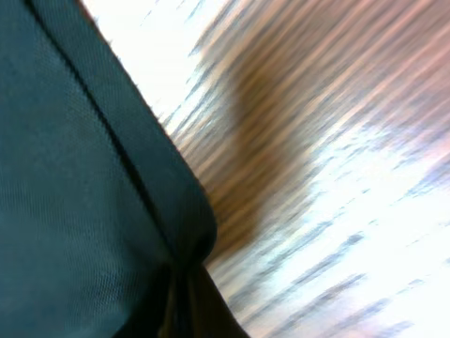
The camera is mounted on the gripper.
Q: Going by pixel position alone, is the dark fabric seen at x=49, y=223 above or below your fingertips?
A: above
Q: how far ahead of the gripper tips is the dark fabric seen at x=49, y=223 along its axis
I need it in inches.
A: 0.4
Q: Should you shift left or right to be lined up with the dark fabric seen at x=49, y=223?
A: left
